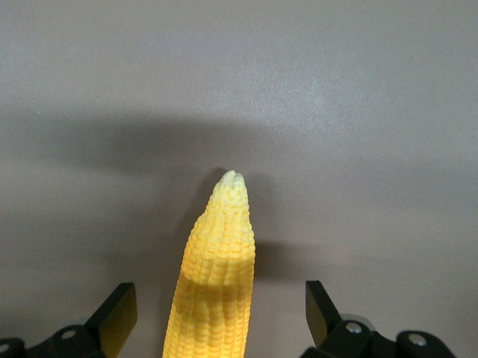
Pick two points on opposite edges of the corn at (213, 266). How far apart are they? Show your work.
Actual size ≈ 3.9 cm
Opposite edges: (182, 262), (253, 272)
Size in pixels = sqrt((253 - 182)^2 + (272 - 262)^2) = 72 px
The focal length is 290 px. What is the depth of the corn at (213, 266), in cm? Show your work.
Distance from the camera = focal length * actual size / size in pixels = 290 * 3.9 / 72 = 15.7 cm
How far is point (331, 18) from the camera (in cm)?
15.9
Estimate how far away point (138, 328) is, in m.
0.196
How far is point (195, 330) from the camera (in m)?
0.150
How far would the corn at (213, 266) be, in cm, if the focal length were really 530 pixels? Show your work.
Distance from the camera = focal length * actual size / size in pixels = 530 * 3.9 / 72 = 28.7 cm
